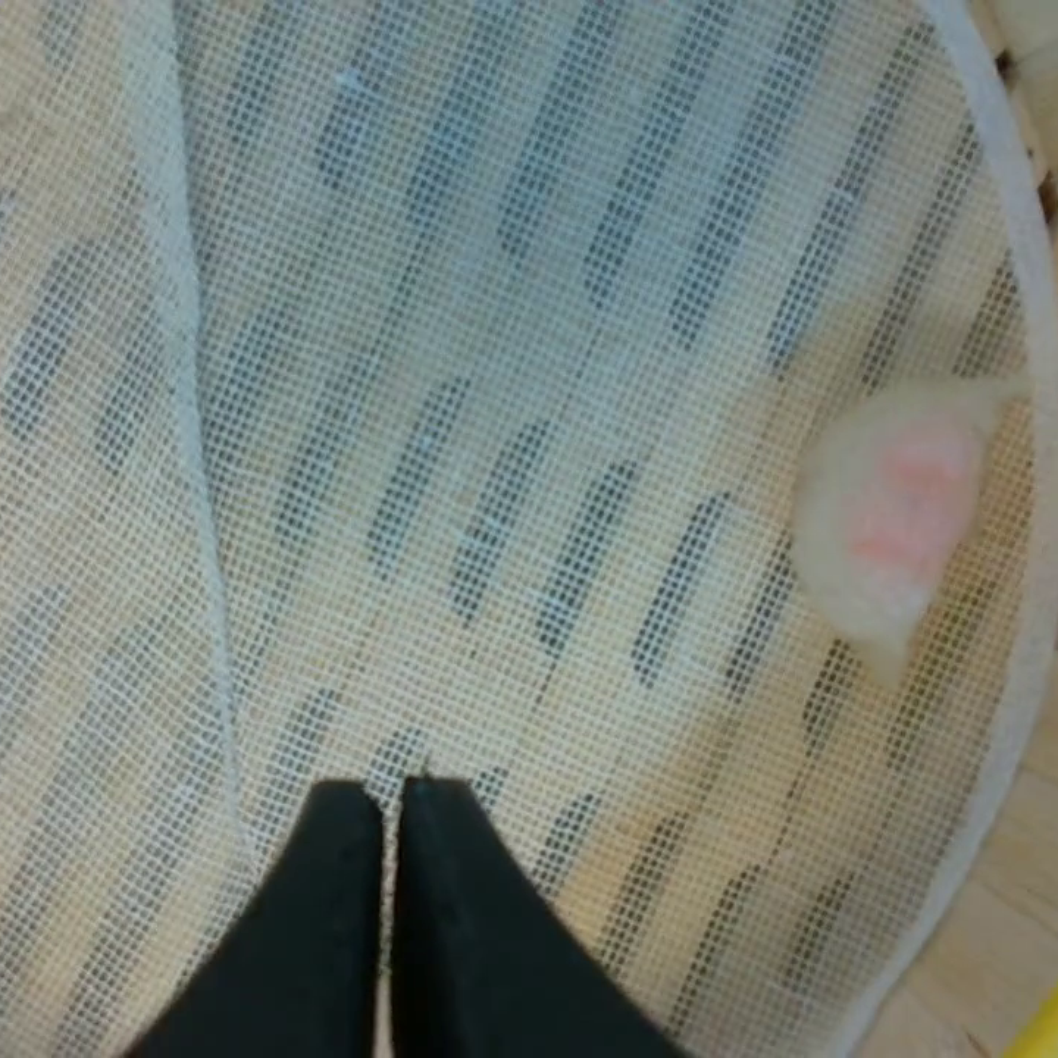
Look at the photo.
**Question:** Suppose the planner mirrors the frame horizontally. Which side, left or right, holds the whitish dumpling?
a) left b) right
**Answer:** a)

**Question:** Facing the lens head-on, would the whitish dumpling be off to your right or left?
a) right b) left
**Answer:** b)

